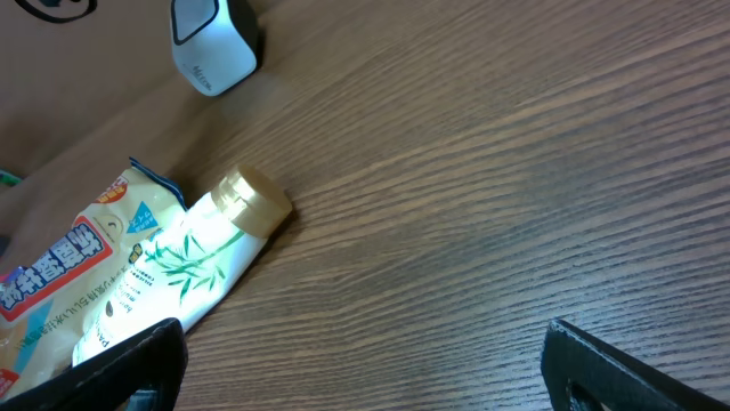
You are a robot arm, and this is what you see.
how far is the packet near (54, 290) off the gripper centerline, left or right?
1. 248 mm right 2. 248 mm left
2
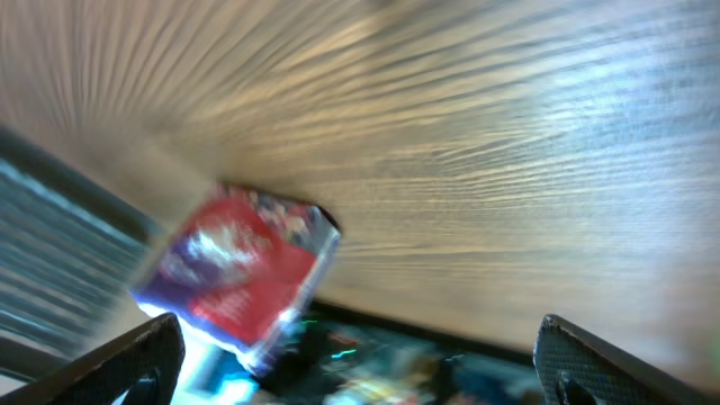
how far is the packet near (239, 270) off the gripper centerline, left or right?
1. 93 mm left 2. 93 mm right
1
